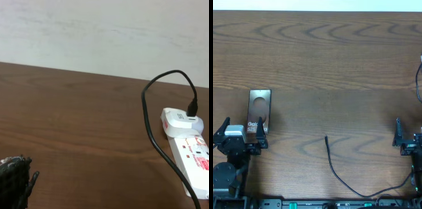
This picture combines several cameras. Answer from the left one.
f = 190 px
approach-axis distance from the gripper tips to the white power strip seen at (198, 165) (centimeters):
15.7
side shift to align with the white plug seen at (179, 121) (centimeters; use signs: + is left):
-11.0
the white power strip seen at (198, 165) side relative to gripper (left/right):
right
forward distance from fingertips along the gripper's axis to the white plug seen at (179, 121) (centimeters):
22.6
